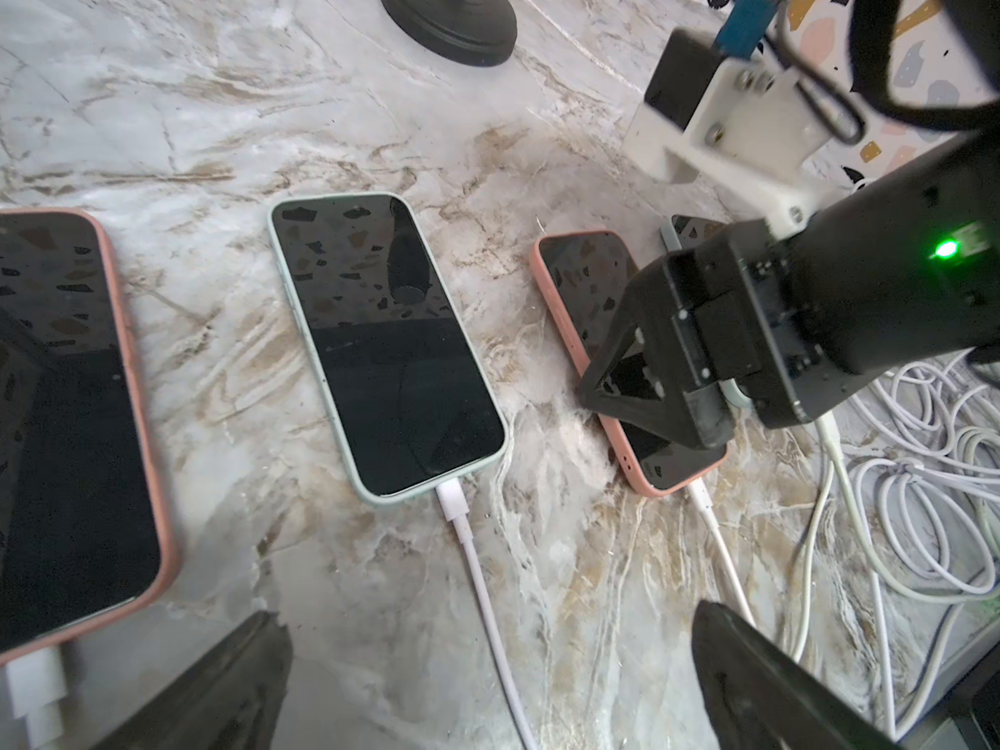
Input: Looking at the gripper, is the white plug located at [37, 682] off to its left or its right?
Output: Easy: left.
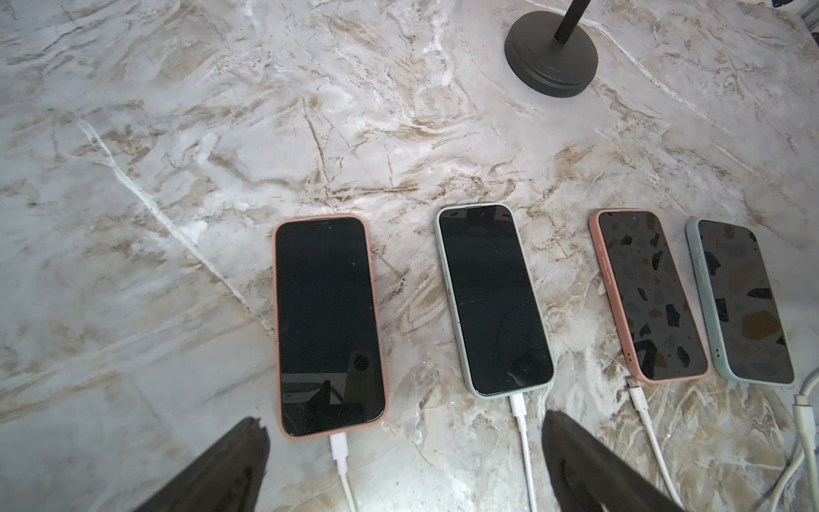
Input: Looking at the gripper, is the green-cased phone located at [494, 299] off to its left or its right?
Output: Easy: right.
